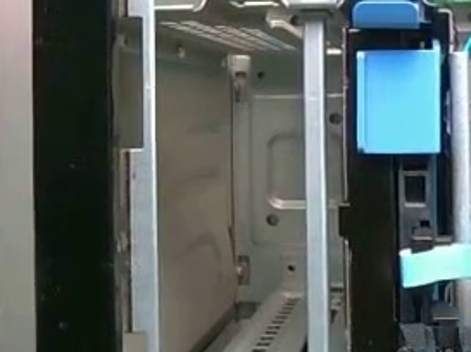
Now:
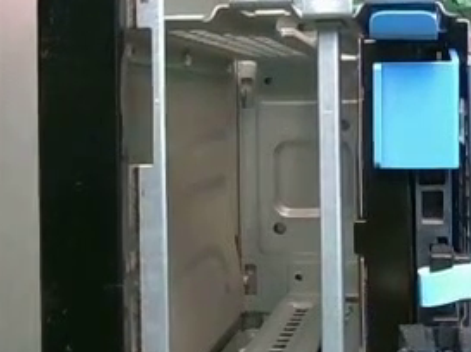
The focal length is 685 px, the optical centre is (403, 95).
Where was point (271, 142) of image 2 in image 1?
[265, 135]
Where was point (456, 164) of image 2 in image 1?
[437, 149]
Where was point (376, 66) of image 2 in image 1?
[360, 54]
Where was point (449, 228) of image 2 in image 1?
[432, 212]
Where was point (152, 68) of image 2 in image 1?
[143, 56]
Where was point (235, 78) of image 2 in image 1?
[229, 72]
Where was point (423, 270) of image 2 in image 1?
[405, 251]
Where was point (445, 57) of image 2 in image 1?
[428, 46]
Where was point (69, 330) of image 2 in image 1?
[62, 308]
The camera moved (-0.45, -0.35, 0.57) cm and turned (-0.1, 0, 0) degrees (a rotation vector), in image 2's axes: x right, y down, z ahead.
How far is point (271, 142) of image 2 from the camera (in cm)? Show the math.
In image 1: (265, 135)
Lens distortion: small
Without the rotation = (265, 135) rotated by (0.1, 0, 0) degrees = (265, 134)
Disparity in y = 134 - 142 = -8 px, too small to triangulate
Depth by eye ≈ 32.3 cm
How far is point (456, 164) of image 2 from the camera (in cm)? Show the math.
In image 1: (437, 149)
Lens distortion: small
Without the rotation = (437, 149) rotated by (0.1, 0, 0) degrees = (437, 148)
Disparity in x = 437 - 456 = -19 px
Pixels from centre = 437 - 403 = 34 px
Depth = (focal length · move right - pixels from centre · move ahead) / disparity = (685 · (-0.45) - 34 · 0.57) / (-19) = (-308.25 - 19.38) / (-19) = -327.63 / (-19) = 17.2 cm
